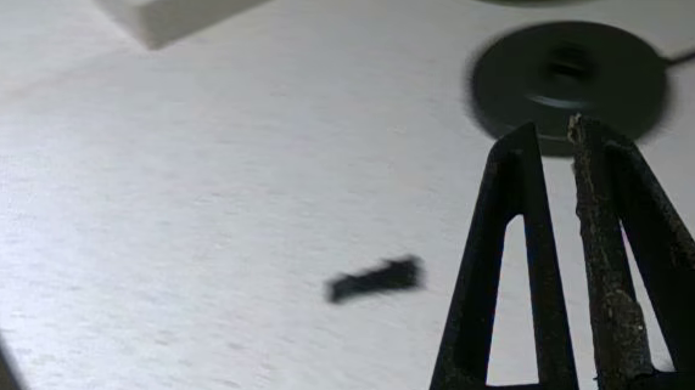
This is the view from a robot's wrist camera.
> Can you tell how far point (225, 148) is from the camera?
53.2 cm.
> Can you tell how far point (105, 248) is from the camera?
48.4 cm.
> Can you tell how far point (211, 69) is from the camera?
60.3 cm.
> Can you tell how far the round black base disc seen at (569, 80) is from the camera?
50.1 cm.
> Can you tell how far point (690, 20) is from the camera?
55.3 cm.
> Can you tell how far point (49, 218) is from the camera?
51.3 cm.
